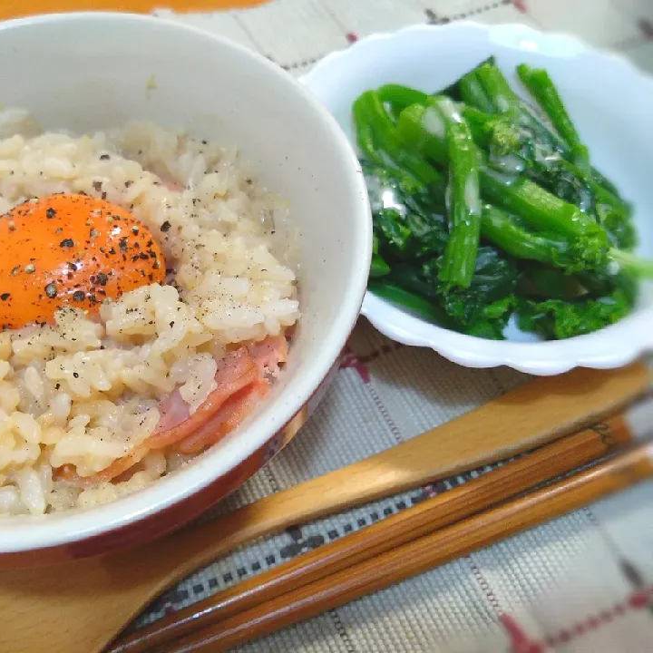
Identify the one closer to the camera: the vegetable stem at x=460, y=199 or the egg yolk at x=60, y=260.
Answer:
the egg yolk
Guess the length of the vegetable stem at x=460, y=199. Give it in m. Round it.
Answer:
around 0.05 m
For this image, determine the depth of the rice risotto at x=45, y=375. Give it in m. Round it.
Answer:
around 0.18 m
